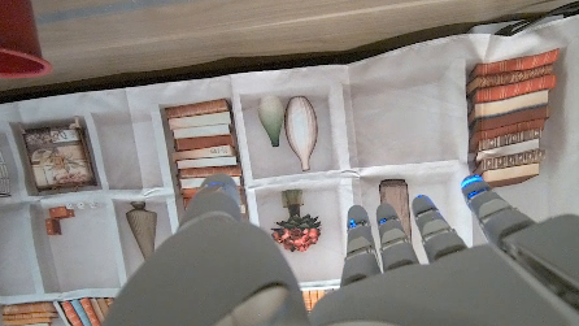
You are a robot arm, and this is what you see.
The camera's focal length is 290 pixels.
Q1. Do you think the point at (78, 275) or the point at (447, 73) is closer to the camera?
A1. point at (447, 73)

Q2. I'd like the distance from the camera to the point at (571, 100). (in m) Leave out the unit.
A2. 0.430

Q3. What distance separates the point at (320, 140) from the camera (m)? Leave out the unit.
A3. 0.539

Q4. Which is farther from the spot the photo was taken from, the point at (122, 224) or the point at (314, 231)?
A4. point at (122, 224)

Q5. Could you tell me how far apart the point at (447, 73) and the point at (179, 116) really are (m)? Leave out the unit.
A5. 0.479

